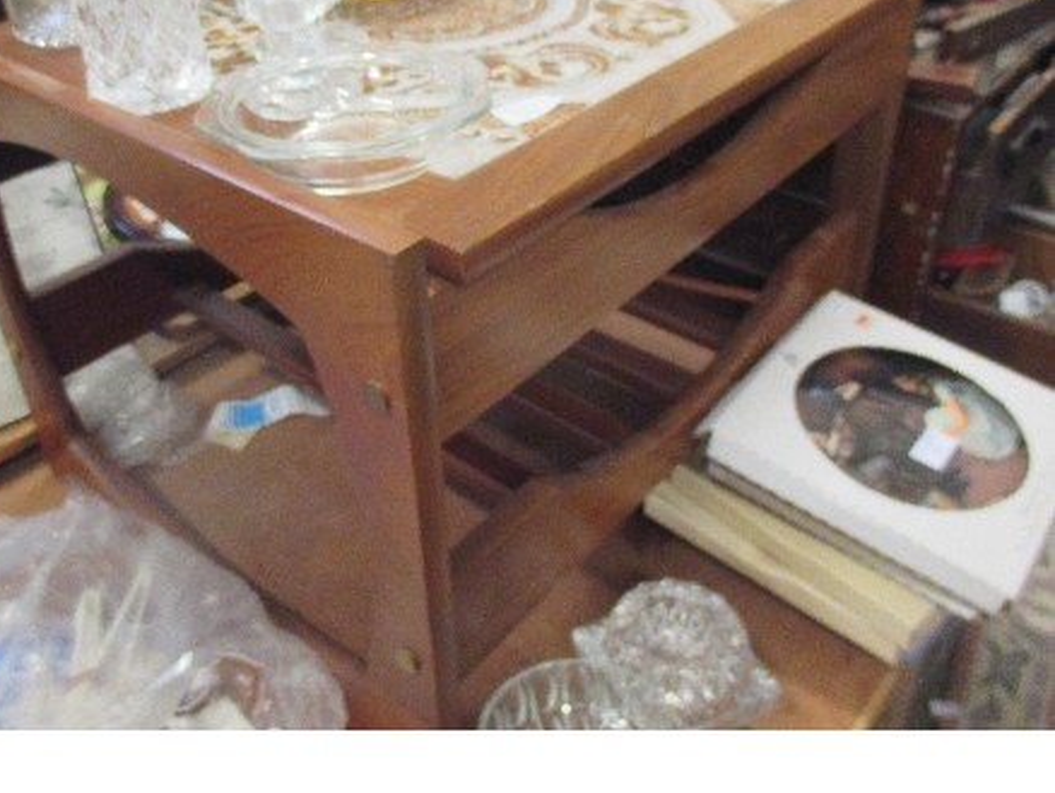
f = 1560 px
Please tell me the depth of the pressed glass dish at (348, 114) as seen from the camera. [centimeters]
97.2 centimeters.
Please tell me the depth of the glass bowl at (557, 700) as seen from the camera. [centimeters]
108.2 centimeters.
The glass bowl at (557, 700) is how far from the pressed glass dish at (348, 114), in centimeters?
43.3 centimeters.
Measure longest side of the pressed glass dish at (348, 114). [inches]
7.1 inches.
